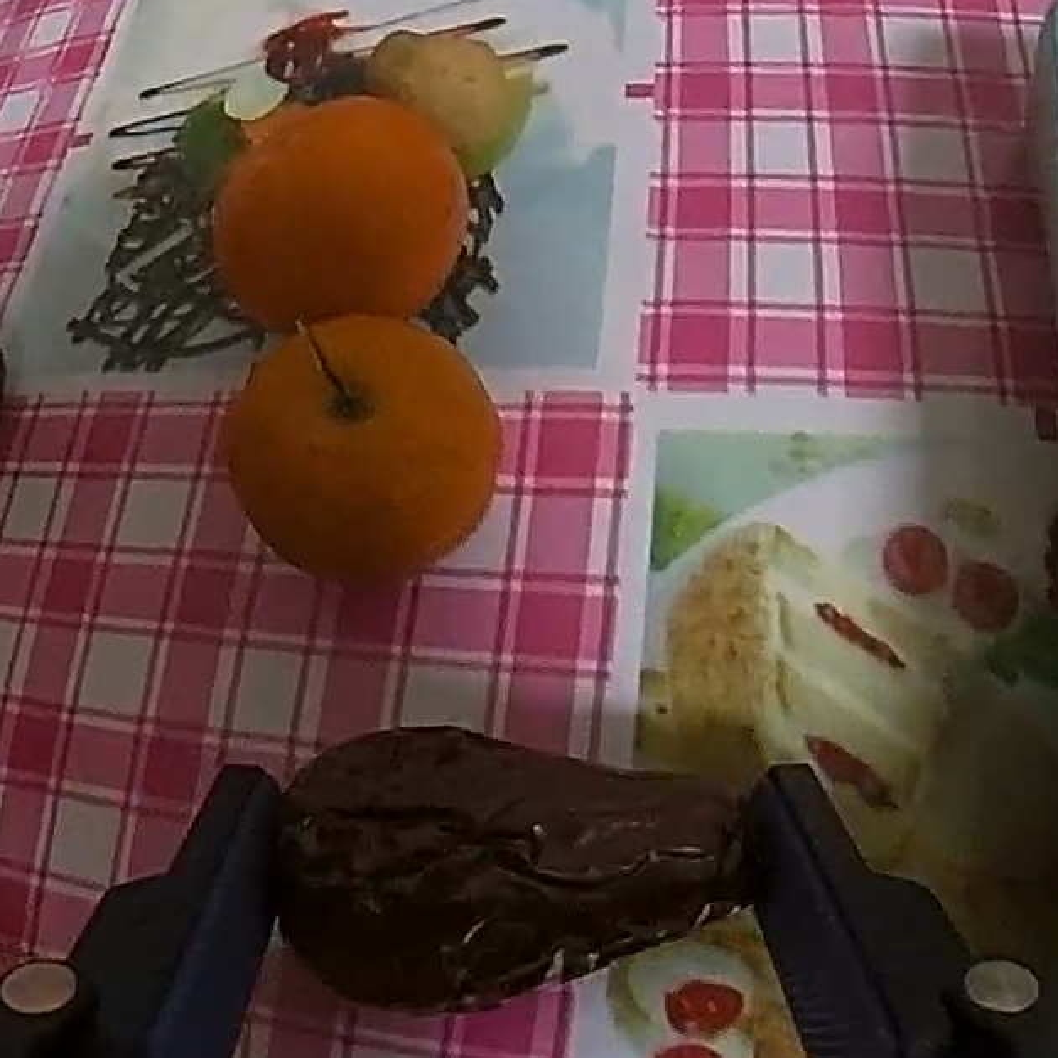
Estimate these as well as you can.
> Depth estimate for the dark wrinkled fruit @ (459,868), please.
3.8 in.
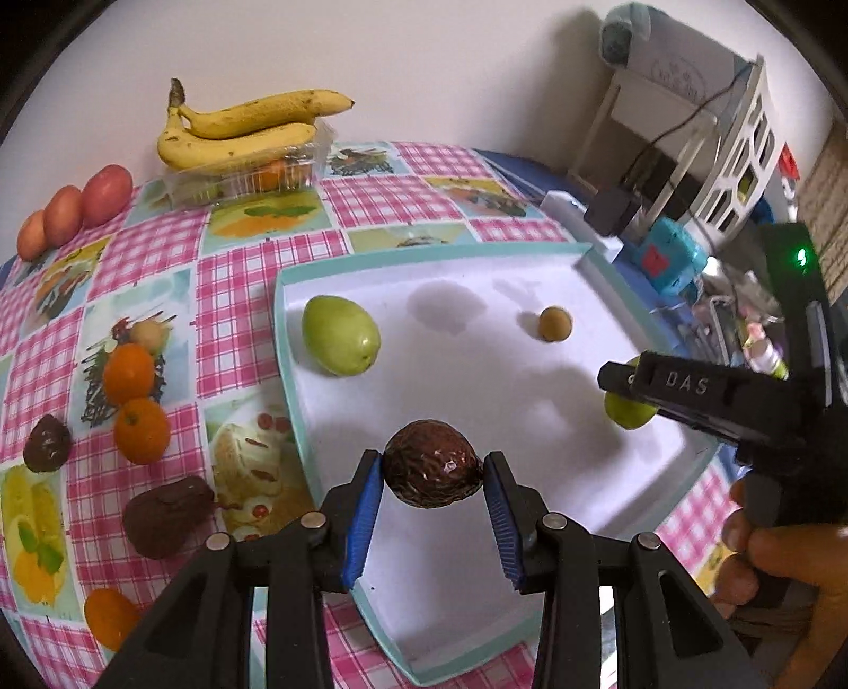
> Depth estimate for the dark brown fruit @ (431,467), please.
4.2 in.
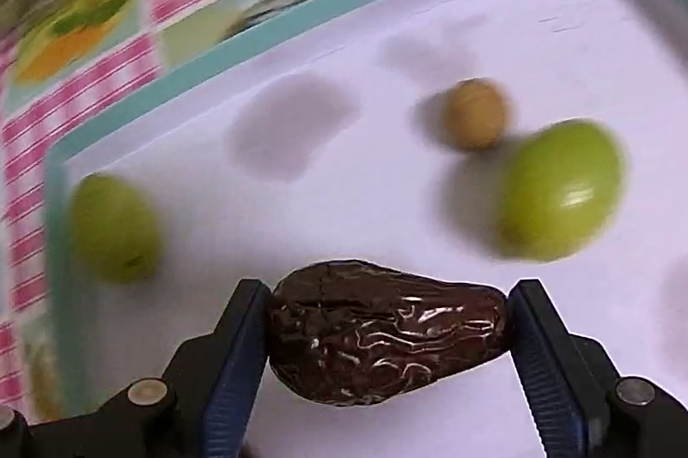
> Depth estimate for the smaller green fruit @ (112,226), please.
7.2 in.
